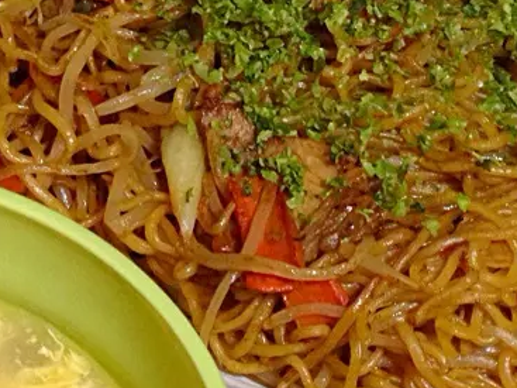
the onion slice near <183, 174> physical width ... 0.011 m
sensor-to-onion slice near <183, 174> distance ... 0.491 m
